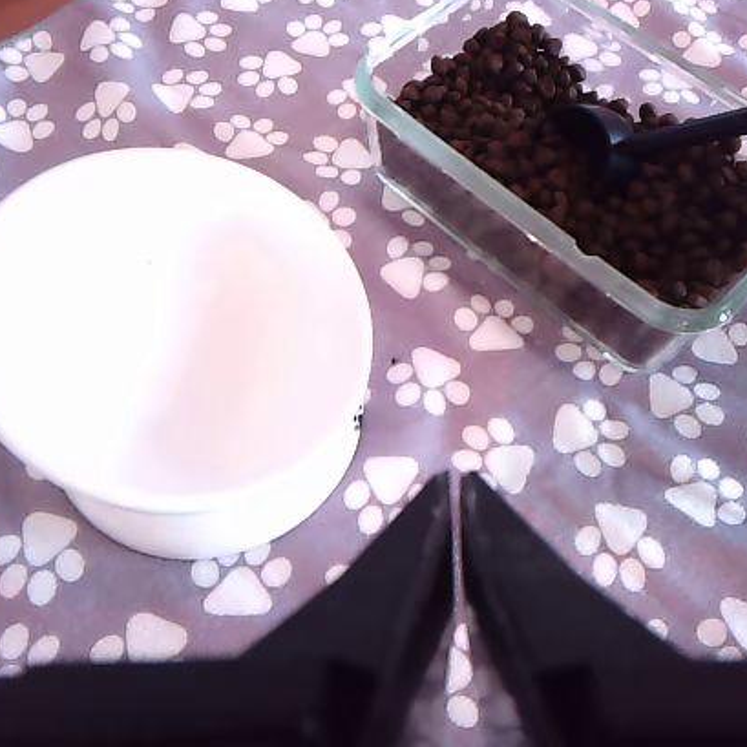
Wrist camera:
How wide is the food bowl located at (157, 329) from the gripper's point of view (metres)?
The food bowl located at (157, 329): about 0.149 m.
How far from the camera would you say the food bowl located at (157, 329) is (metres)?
Roughly 0.301 m from the viewpoint.
